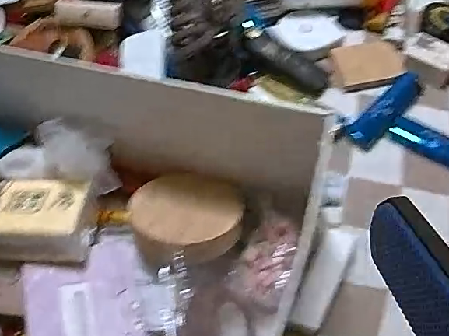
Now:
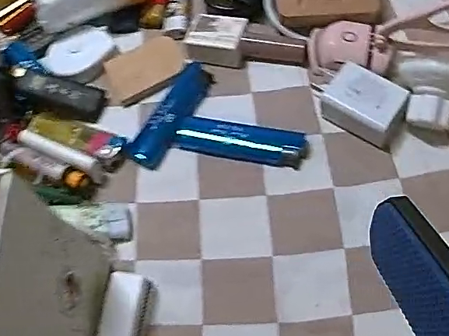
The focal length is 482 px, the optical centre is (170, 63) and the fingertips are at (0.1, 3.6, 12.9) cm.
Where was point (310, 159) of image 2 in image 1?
out of view
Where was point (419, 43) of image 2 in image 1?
out of view
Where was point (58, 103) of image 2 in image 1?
[286, 71]
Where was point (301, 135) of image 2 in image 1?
out of view
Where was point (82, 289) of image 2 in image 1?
[315, 235]
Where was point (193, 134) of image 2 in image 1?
[401, 132]
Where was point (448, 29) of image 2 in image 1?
out of view
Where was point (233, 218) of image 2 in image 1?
[426, 209]
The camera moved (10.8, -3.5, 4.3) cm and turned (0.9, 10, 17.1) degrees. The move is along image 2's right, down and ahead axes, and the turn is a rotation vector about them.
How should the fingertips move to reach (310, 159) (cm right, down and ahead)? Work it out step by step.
Same point in image 1: out of view, so can't triangulate
Depth by eye ≈ 27.9 cm
Right of the camera ≈ 8.5 cm
Down from the camera ≈ 5.8 cm
Offset = (right, down, depth) − fingertips = (8.5, 5.8, 27.9) − (0.1, 3.6, 12.9) = (8.4, 2.2, 15.0) cm
Would closing now pinch that exact spot? no
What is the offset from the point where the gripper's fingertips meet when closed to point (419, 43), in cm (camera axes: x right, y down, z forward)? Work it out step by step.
Same point in image 1: out of view, so can't triangulate
Depth by eye ≈ 28.2 cm
Right of the camera ≈ 16.1 cm
Down from the camera ≈ -1.3 cm
Offset = (right, down, depth) − fingertips = (16.1, -1.3, 28.2) − (0.1, 3.6, 12.9) = (16.0, -4.9, 15.3) cm
Would closing now pinch that exact spot? no
